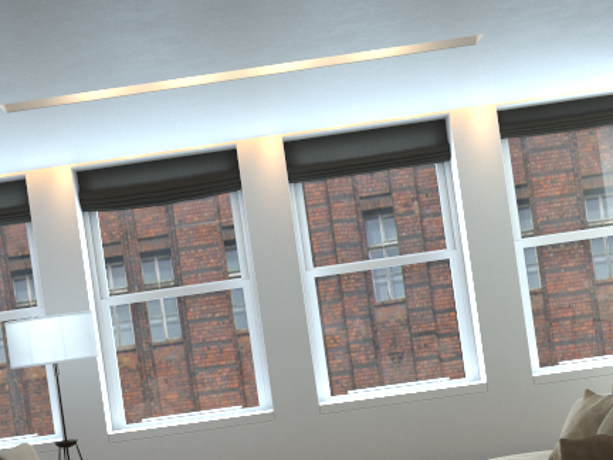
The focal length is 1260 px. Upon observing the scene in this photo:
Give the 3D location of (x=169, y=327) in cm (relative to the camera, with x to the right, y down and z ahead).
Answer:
(-122, 86, 1110)

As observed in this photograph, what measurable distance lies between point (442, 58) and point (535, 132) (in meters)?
3.03

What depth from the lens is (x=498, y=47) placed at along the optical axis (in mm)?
8320

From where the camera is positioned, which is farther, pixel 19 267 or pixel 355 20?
pixel 19 267

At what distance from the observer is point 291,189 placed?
11.2 meters

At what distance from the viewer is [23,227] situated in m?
11.2

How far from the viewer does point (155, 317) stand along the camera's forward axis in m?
11.1

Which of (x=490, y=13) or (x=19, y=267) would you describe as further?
(x=19, y=267)

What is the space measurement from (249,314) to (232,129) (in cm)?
186

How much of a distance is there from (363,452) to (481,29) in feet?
14.4

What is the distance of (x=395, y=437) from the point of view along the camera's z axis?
35.3 feet

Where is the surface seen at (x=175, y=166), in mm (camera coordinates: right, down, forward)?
(-1163, -555, 11153)

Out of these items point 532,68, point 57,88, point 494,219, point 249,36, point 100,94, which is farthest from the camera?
point 494,219

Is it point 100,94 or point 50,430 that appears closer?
point 100,94

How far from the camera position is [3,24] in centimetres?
591

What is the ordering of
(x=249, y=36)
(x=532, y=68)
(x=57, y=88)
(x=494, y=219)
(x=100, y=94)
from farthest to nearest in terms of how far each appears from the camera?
(x=494, y=219) → (x=532, y=68) → (x=100, y=94) → (x=57, y=88) → (x=249, y=36)

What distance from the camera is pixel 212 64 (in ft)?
24.6

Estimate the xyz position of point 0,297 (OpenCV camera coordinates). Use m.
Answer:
(-2.74, 0.60, 11.12)

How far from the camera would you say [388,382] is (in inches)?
438

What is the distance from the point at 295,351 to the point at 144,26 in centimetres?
494

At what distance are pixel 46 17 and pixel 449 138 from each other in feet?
19.0

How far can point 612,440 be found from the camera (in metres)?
5.67

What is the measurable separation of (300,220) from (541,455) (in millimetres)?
3989
